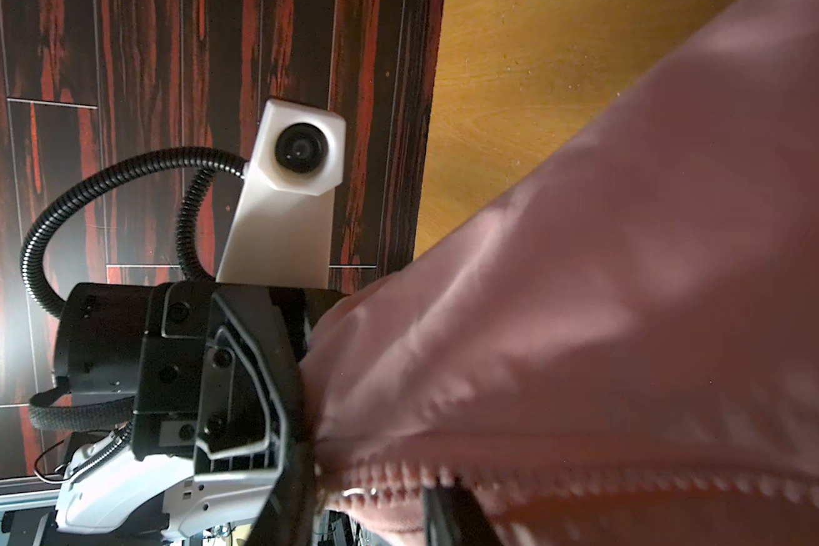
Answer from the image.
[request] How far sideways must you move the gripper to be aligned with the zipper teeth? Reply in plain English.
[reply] 9 millimetres to the right.
